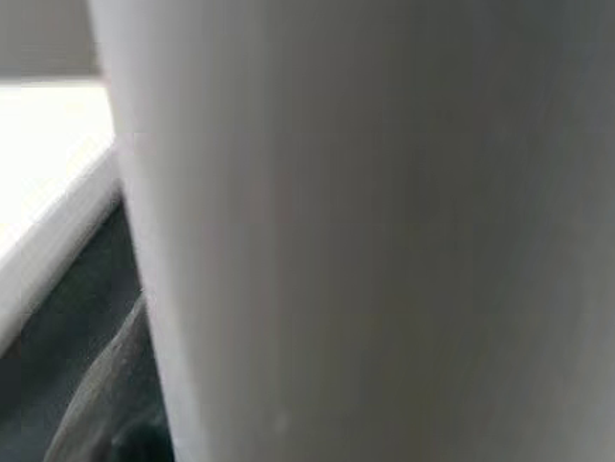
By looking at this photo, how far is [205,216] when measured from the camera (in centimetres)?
5.3

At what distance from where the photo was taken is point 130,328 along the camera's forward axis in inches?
2.74

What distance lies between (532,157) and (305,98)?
0.019 meters

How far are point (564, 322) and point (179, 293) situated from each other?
37mm

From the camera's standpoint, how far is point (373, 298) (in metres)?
0.051

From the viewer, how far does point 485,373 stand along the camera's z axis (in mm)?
55

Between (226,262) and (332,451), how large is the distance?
2.3 centimetres

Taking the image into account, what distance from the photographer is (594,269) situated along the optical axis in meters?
0.053

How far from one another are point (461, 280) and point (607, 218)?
1.4cm

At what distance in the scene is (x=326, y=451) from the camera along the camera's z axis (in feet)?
0.196

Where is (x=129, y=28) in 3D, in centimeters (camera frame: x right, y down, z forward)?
(-1.6, -1.8, 5.0)

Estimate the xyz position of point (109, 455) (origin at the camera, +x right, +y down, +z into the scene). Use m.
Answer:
(-0.020, 0.022, 0.058)

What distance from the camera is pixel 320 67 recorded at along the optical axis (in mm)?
44

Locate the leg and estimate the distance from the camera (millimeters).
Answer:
(406, 214), 48 millimeters

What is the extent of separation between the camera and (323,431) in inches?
2.30
